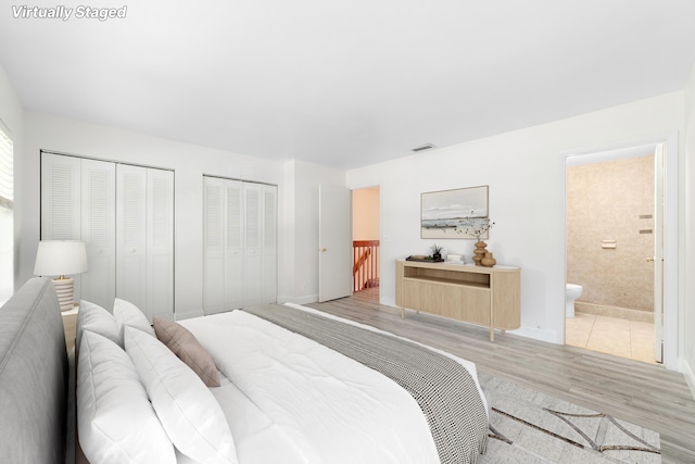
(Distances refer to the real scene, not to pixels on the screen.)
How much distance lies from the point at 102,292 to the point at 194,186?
169cm

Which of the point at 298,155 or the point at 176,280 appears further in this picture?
the point at 298,155

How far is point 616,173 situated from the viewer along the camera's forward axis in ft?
15.2

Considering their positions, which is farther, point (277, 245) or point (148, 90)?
point (277, 245)

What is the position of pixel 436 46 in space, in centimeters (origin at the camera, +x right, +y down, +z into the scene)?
(60, -126, 207)

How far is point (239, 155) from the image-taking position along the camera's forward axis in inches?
187

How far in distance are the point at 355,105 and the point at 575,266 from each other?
177 inches

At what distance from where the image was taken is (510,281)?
3.42m

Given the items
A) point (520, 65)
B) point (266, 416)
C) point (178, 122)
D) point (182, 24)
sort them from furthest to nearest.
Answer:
point (178, 122), point (520, 65), point (182, 24), point (266, 416)

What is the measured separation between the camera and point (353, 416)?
44.8 inches

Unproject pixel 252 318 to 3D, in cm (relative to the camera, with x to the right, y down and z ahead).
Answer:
(-73, 67, 237)

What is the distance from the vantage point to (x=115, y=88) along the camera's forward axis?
2658 millimetres

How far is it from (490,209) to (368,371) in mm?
3176

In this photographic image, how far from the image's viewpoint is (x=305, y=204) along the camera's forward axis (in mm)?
5289

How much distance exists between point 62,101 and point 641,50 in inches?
190

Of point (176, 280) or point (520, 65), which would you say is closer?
point (520, 65)

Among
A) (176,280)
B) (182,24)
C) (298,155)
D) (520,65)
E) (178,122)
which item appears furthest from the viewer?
(298,155)

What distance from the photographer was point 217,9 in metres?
1.74

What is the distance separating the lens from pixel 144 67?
232 centimetres

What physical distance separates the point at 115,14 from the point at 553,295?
4.45 m

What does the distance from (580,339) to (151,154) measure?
5.71m

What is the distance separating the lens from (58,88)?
105 inches

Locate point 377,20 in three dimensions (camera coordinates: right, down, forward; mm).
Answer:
(179, -1267, 1834)
